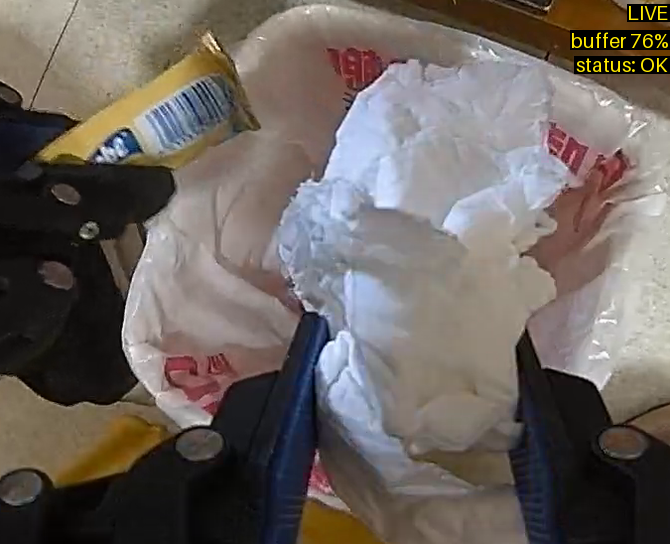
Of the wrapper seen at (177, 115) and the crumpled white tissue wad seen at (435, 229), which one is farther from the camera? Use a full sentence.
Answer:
Seen from the camera, of the crumpled white tissue wad seen at (435, 229) and the wrapper seen at (177, 115) the further one is the wrapper.
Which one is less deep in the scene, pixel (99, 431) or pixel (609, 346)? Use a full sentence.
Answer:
Of pixel (99, 431) and pixel (609, 346), nearest the camera position is pixel (609, 346).
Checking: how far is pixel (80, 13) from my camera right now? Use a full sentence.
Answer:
Relative to the camera, pixel (80, 13) sits at a depth of 59.2 cm.
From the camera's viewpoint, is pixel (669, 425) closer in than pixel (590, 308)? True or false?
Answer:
false
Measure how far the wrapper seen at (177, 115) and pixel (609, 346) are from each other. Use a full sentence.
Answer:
The estimated distance from pixel (609, 346) to the wrapper seen at (177, 115) is 20.3 cm.
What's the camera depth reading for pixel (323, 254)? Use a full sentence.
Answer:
The range from the camera to pixel (323, 254) is 10.9 cm.
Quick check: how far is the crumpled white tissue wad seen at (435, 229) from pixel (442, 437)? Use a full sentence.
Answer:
A string stretched from the crumpled white tissue wad seen at (435, 229) to pixel (442, 437) would measure 3.5 cm.
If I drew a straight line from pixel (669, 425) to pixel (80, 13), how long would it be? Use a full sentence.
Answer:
Pixel (669, 425) and pixel (80, 13) sit about 69.5 cm from each other.
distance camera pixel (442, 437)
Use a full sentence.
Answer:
By my estimate, pixel (442, 437) is 9.2 cm from the camera.
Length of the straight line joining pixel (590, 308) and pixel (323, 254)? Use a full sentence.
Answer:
The Euclidean distance from pixel (590, 308) to pixel (323, 254) measures 18.8 cm.
